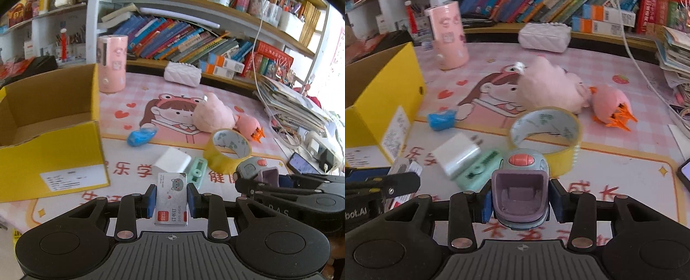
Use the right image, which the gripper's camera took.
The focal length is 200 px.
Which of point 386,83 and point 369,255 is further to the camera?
point 386,83

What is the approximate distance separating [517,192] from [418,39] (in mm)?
877

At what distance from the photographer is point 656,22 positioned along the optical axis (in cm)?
43.9

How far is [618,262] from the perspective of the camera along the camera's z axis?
0.045 m

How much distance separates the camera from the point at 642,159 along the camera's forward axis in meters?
0.238

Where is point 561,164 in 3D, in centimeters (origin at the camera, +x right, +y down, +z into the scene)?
(4.9, 2.6, 22.1)

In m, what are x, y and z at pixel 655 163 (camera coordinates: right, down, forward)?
(0.185, 0.033, 0.230)

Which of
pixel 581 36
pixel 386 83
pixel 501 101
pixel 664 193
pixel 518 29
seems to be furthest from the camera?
pixel 518 29

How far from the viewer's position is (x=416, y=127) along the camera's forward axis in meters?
0.324

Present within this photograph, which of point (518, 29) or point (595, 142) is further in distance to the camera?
point (518, 29)

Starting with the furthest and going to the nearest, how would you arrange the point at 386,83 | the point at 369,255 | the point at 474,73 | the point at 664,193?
the point at 474,73 → the point at 386,83 → the point at 664,193 → the point at 369,255

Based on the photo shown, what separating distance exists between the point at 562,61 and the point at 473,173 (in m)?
0.348

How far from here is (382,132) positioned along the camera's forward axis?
23.3cm

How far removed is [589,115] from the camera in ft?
1.004

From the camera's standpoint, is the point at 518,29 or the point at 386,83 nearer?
the point at 386,83

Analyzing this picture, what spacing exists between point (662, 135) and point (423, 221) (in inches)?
12.88

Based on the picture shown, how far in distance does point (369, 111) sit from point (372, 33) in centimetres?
108.8

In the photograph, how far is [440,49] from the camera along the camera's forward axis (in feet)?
1.396

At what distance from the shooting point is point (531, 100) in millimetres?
282

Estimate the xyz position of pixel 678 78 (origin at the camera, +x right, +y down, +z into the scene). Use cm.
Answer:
(31.2, -11.8, 29.2)

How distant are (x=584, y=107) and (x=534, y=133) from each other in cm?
10.2

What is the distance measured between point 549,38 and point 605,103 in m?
0.266

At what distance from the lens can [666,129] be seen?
26.9cm
